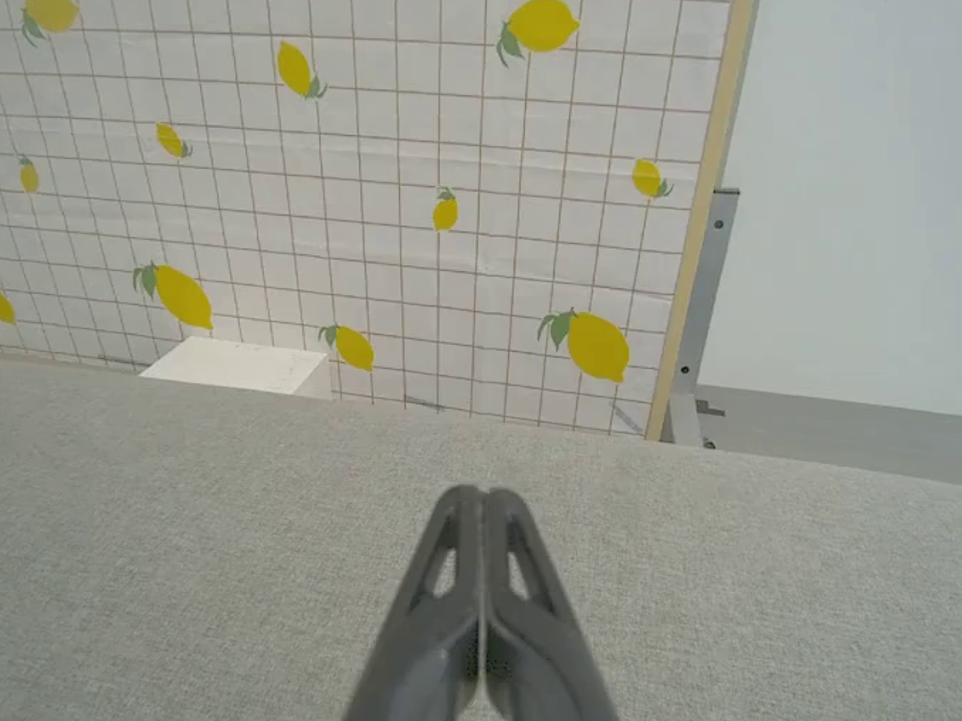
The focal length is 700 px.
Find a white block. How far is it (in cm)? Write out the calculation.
Location: (288, 371)
Edges: (163, 356), (330, 376)
Apparent span = √((330 − 163)² + (376 − 356)²) = 168 px
True span ≈ 24.7 cm
Distance = focal length × true span / apparent span = 700 × 24.7 / 168 = 102.9 cm
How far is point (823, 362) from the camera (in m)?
1.04
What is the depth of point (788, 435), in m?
1.11
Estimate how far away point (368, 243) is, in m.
0.91
